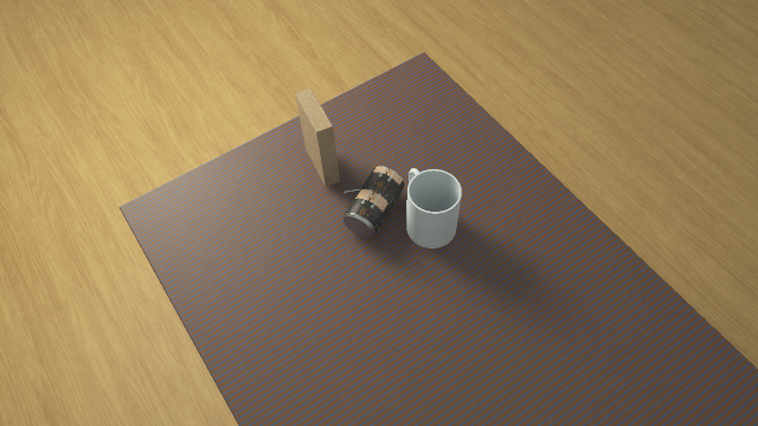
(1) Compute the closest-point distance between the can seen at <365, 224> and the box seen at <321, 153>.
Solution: 0.057 m.
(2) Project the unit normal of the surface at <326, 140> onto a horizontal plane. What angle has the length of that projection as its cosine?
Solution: 0 degrees.
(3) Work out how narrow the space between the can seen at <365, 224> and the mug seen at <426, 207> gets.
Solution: 0.010 m.
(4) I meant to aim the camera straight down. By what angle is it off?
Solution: 33 degrees.
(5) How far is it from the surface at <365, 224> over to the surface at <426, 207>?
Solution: 0.138 m.
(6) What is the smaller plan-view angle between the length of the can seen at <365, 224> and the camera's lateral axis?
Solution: 62 degrees.
